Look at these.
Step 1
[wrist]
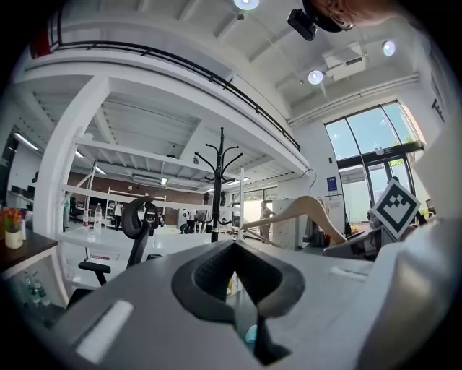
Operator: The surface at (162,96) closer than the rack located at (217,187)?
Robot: No
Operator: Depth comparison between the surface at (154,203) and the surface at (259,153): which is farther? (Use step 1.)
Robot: Looks like the surface at (259,153).
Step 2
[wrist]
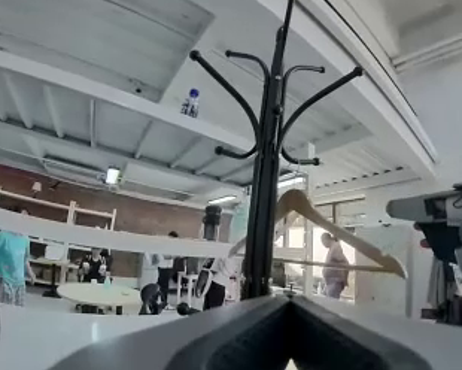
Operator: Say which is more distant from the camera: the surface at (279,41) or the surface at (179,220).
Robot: My answer is the surface at (179,220).
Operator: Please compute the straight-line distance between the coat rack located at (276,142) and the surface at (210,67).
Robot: About 0.20m, straight-line.
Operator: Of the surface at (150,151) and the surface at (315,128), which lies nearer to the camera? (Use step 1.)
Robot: That would be the surface at (150,151).
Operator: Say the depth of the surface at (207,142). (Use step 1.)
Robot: 2.33m or so.
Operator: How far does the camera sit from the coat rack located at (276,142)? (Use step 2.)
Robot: 0.44m, roughly.
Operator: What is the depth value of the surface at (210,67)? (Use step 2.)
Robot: 0.43m or so.
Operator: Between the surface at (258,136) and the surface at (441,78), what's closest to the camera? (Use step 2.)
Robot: The surface at (258,136) is closer to the camera.
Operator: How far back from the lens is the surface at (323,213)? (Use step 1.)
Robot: Roughly 0.19m.
